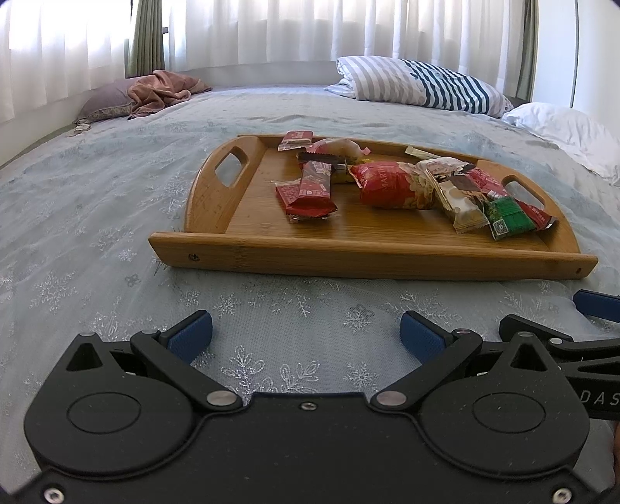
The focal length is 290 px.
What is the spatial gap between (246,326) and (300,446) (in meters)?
0.108

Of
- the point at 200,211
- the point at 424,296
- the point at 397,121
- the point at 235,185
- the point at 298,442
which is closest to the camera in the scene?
the point at 298,442

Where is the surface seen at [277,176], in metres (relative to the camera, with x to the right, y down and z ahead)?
(-0.033, -0.071, 0.297)

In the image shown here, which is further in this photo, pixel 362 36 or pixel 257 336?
pixel 362 36

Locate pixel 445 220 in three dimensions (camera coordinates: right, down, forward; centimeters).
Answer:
(12.3, -2.1, 24.0)

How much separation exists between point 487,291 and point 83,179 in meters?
0.485

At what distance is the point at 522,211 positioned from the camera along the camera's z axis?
0.738 ft

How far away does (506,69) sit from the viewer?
1.275m

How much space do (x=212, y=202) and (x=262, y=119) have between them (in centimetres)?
44.1

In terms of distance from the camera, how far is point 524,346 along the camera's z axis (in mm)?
72

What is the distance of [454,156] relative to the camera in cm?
37.3

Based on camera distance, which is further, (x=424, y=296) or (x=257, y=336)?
(x=424, y=296)

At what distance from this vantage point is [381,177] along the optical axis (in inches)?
8.95

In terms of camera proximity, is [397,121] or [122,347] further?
[397,121]

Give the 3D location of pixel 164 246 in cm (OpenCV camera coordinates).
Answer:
(-9.4, 0.2, 17.2)

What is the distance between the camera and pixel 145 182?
0.957 ft

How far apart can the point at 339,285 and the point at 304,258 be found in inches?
1.08

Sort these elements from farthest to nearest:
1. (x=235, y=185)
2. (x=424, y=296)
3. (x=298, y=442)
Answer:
(x=235, y=185) > (x=424, y=296) > (x=298, y=442)

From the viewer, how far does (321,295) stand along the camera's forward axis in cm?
16.9

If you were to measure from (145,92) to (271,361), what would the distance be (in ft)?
3.667

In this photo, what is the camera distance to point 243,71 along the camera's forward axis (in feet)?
4.597

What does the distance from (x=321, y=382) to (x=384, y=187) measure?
160 mm

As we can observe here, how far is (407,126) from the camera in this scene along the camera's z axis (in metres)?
0.537
